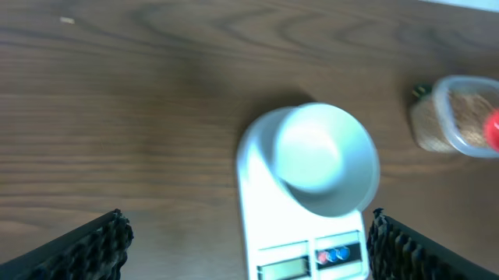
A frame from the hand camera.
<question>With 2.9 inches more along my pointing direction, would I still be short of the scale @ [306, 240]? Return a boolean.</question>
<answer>true</answer>
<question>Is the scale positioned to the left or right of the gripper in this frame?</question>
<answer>right</answer>
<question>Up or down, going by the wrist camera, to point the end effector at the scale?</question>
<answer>down</answer>
